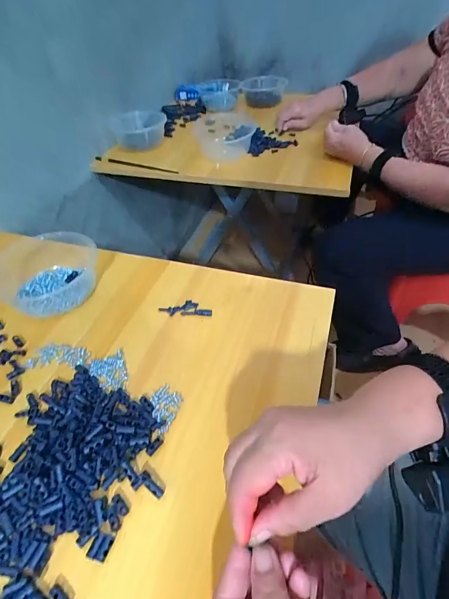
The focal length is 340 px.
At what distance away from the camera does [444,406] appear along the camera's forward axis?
23.5cm

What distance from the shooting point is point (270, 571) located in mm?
207

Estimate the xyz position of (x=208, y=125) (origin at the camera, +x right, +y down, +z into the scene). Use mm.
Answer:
(-38, -429, 844)

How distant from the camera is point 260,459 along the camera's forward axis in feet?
0.696

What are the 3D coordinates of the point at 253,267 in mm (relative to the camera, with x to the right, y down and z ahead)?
(110, -120, 1288)

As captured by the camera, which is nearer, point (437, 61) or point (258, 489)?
point (258, 489)

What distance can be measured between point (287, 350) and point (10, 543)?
0.308 m

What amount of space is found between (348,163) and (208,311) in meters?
0.486

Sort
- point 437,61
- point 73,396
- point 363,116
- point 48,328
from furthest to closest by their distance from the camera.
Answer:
1. point 363,116
2. point 437,61
3. point 48,328
4. point 73,396

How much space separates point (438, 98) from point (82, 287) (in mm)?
706

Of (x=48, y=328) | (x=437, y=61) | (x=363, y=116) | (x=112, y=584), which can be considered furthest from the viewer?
(x=363, y=116)

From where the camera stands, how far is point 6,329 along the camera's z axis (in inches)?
17.18

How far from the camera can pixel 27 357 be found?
40.6cm

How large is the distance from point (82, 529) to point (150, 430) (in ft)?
0.303

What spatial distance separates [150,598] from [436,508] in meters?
0.218

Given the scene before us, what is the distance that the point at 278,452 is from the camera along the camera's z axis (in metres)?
0.208

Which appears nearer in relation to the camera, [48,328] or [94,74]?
[48,328]

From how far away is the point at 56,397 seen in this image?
361mm

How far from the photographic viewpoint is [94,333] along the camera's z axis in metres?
0.425

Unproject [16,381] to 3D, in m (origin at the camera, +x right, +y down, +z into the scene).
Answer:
(-0.232, 0.092, 0.383)

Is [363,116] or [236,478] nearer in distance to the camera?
[236,478]

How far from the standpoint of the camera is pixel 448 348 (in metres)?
0.263

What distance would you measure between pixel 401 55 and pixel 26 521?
1.055m
